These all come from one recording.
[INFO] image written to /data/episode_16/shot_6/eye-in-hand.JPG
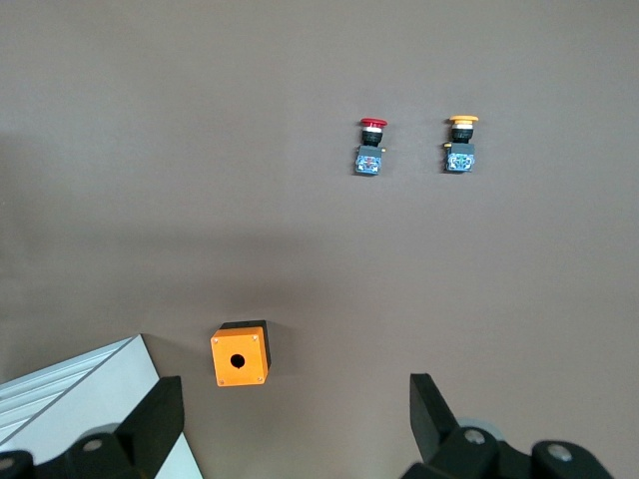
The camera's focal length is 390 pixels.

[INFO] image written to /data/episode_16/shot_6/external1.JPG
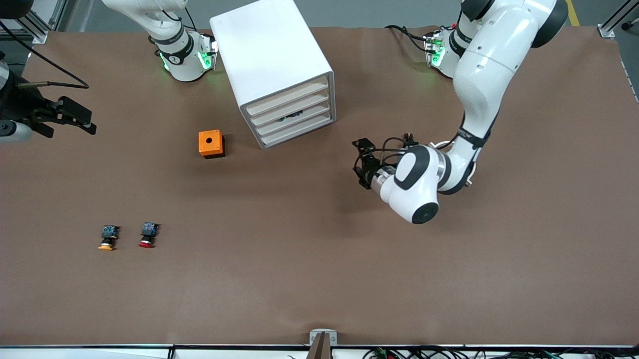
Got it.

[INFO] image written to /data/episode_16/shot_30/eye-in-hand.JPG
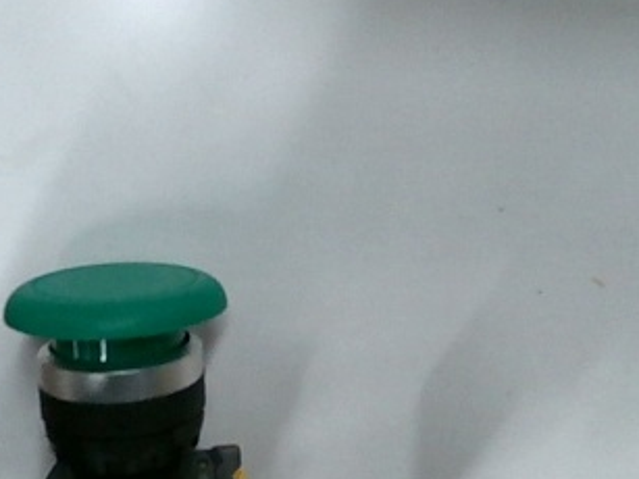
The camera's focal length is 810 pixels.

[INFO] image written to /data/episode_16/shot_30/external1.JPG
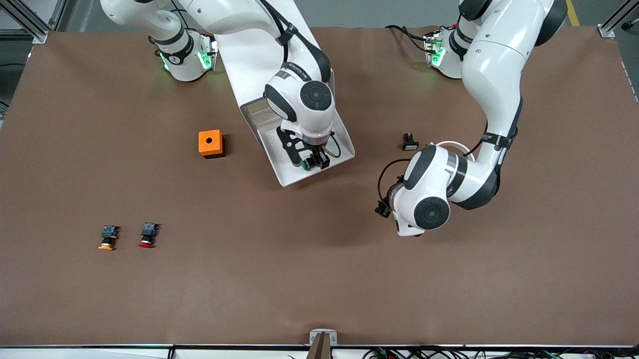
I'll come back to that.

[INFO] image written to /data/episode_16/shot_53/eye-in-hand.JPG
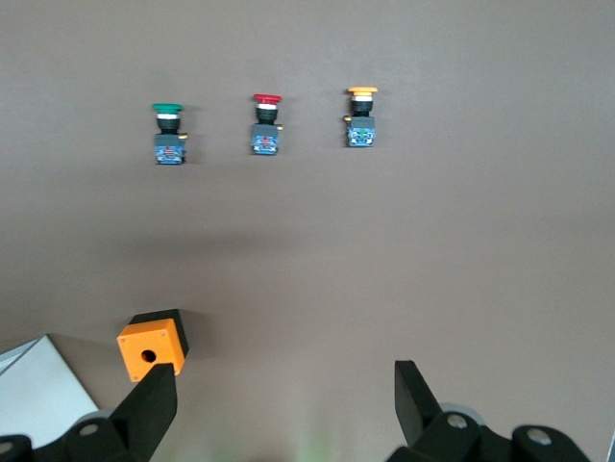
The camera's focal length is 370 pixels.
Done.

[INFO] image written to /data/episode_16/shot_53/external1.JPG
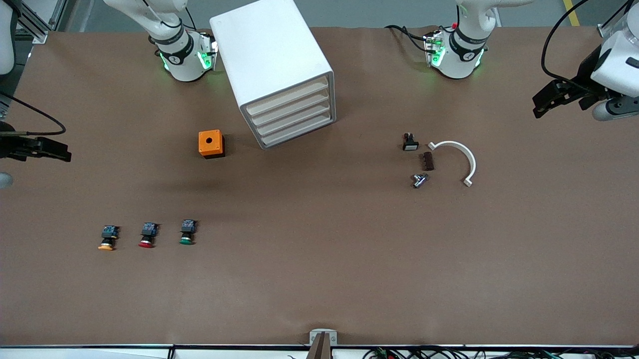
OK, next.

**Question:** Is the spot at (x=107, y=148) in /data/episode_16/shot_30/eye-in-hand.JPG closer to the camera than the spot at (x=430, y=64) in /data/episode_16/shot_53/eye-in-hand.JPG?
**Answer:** Yep.

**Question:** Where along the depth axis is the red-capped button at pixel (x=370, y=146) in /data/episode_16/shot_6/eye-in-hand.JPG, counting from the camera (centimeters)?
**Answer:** ~55.0 cm.

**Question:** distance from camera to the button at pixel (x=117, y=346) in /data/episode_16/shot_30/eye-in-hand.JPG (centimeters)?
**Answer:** ~13.5 cm.

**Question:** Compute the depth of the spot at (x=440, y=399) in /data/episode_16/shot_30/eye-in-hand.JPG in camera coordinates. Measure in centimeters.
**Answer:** ~17.6 cm.

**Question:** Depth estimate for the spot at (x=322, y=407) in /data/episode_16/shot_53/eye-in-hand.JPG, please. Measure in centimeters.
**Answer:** ~65.7 cm.

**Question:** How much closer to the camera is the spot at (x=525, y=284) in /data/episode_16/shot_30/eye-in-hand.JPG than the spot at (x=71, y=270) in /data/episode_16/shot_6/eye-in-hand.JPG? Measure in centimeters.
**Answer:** 45.2 cm.

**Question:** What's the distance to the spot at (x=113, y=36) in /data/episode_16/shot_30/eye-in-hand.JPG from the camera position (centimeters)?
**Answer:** ~15.7 cm.

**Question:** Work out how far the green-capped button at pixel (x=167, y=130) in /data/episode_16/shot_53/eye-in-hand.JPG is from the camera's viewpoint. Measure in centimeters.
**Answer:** ~48.9 cm.

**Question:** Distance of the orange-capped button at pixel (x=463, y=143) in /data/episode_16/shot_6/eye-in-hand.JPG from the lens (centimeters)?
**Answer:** ~54.4 cm.

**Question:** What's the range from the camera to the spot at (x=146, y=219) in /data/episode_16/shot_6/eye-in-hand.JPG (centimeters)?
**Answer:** ~60.8 cm.

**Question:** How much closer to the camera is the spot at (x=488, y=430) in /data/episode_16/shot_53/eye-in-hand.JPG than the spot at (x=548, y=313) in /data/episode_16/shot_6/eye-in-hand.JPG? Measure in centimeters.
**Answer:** 49.6 cm.

